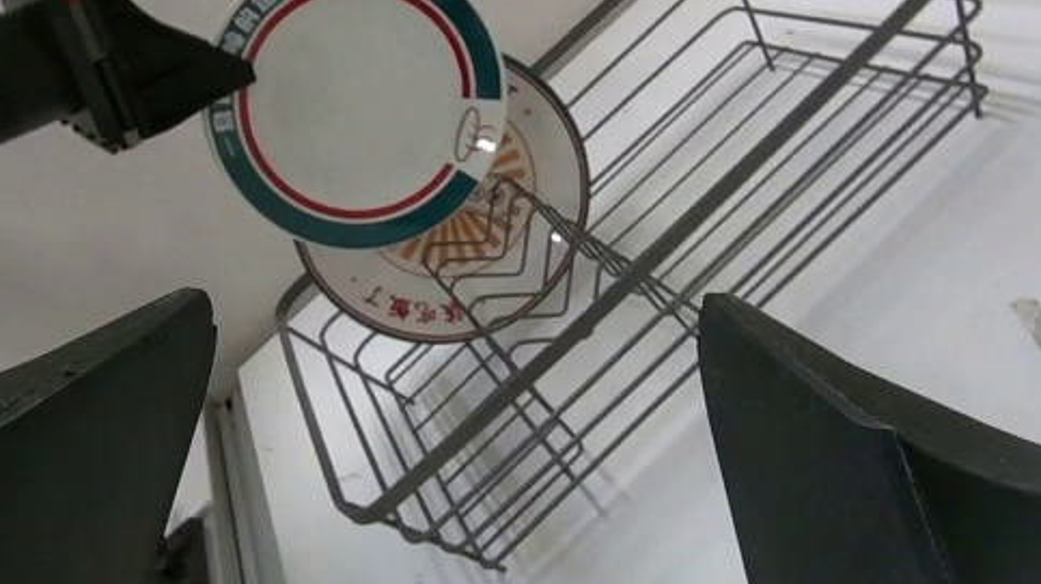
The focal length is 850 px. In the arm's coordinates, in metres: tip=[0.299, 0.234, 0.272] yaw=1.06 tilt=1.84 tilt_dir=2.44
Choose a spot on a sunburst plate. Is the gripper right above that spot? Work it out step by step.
Sunburst plate: at (498, 240)
Going straight down, the gripper lands: below the picture
Error right in the picture ≈ -0.112 m
Error up in the picture ≈ 0.343 m
Picture right, in the arm's axes = (cos(yaw), sin(yaw)) = (cos(1.06), sin(1.06)) = (0.489, 0.872)
Picture up, in the arm's axes = (-sin(yaw), cos(yaw)) = (-0.872, 0.489)
Move = error right · picture right + error up · picture up = -0.112 · (0.489, 0.872) + 0.343 · (-0.872, 0.489) = (-0.354, 0.070) m
Goal = tip + move = (0.299, 0.234) + (-0.354, 0.070) = (-0.055, 0.304) m
Distance to move = √((-0.354)² + 0.070²) = 0.361 m
Lined up (within 0.02 m)? 0.361 ≥ 0.02, so no
